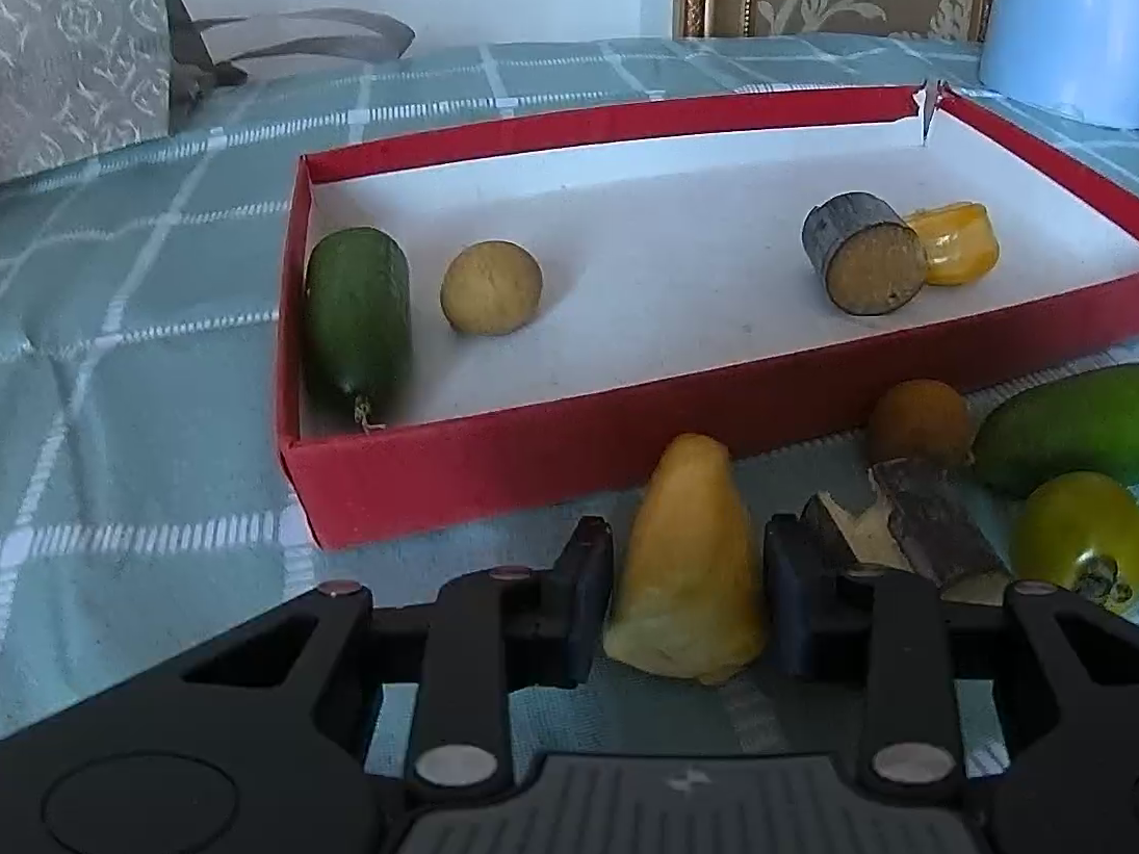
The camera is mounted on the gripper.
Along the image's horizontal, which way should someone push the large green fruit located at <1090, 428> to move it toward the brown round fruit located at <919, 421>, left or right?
Left.
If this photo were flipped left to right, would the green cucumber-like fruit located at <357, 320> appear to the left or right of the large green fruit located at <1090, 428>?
Right.
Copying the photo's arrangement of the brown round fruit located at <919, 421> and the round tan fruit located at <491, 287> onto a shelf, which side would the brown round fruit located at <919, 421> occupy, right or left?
Right.
